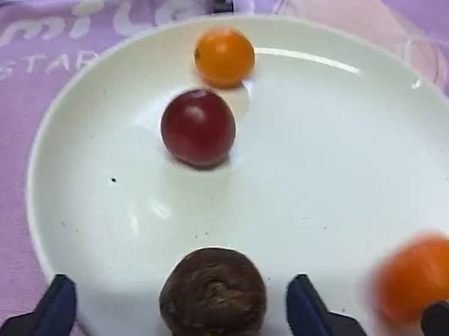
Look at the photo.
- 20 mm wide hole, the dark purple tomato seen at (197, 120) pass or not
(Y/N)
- N
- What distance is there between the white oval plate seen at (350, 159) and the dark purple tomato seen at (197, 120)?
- 95 mm
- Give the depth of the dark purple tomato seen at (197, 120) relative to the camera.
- 182 mm
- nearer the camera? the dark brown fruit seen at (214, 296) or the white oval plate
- the dark brown fruit
